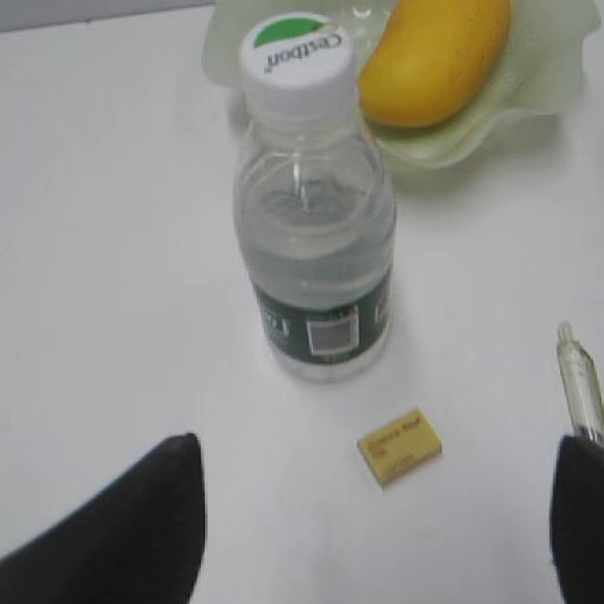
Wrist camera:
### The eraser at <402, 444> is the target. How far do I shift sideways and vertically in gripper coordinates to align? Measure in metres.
Aligning the claw with the eraser at <402, 444> in gripper coordinates takes 0.015 m to the right and 0.087 m down.

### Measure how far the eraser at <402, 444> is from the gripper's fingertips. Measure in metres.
Looks like 0.171 m.

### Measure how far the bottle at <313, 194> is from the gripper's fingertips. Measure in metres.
Looks like 0.114 m.

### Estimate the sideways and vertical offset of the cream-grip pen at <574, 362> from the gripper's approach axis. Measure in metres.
Go 0.094 m to the right and 0.063 m down.

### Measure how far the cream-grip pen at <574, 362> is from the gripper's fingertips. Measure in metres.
Looks like 0.211 m.

